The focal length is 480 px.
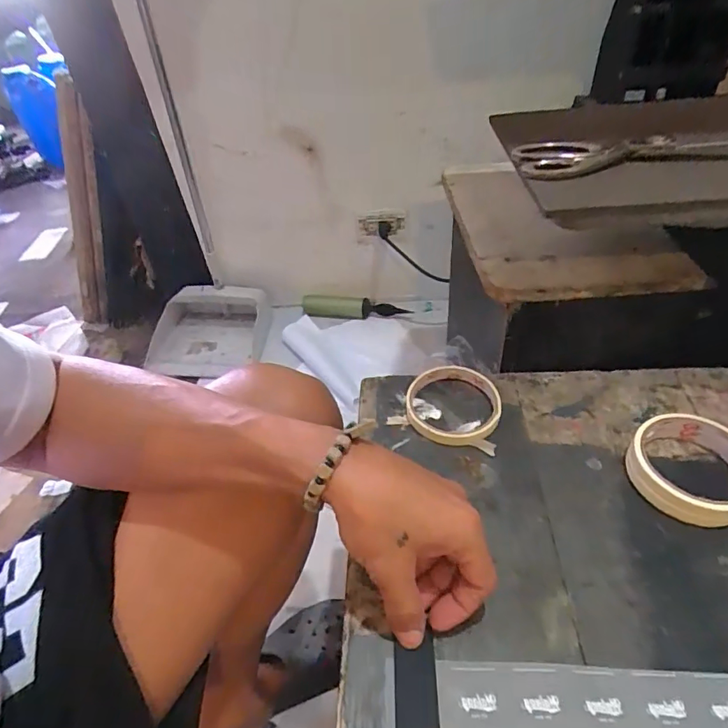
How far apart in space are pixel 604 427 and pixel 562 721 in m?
0.235

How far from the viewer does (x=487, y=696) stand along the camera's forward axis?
0.284m

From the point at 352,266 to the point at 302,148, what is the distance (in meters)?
0.317

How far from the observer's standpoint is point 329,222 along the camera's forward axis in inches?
46.21

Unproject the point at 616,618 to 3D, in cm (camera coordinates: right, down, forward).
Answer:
(16.6, 16.8, 31.5)

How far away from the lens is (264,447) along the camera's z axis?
0.946 feet

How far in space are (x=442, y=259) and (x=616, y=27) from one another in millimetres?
512

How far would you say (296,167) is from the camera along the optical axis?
107.7 centimetres

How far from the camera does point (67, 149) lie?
115.6 cm

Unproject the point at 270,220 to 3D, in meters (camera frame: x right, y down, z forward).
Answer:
(-0.241, -0.369, 1.231)

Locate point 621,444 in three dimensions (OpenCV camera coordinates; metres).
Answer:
(0.223, 0.069, 0.414)

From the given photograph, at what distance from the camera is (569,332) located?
649mm

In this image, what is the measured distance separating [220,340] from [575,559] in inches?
40.81

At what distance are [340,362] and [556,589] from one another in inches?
35.10

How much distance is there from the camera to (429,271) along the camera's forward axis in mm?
1149

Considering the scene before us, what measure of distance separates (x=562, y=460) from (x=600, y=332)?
30.4cm

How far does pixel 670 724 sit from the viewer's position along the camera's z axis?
0.273 metres

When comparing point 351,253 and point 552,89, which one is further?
point 351,253

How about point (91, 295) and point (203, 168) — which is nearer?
point (203, 168)

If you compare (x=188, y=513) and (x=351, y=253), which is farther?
(x=351, y=253)

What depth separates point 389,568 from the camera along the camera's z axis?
276 mm

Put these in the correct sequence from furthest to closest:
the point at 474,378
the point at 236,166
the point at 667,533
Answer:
the point at 236,166 → the point at 474,378 → the point at 667,533

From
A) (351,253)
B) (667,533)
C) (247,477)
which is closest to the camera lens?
(247,477)
